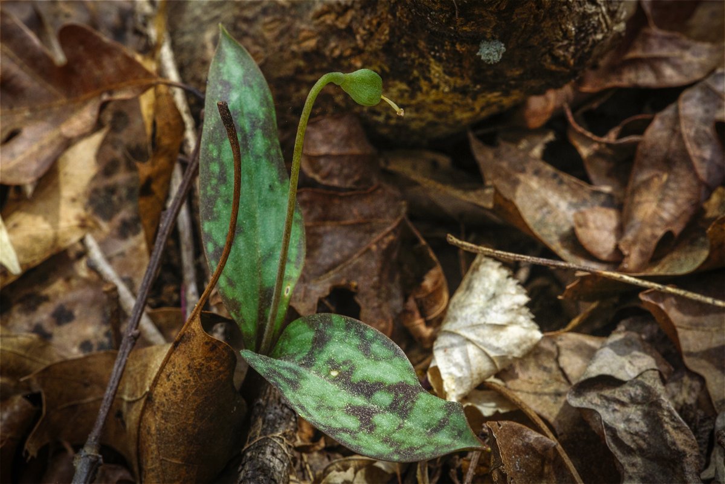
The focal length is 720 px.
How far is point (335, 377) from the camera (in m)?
0.228
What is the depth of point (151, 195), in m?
0.314
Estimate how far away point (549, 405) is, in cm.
26.3
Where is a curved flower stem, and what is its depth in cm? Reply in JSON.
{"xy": [290, 205], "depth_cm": 22.7}
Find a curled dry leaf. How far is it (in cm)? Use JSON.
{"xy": [160, 156], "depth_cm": 31.5}
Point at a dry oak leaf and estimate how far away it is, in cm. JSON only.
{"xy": [352, 251], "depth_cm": 29.6}
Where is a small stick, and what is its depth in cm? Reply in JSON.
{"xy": [122, 290], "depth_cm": 30.9}
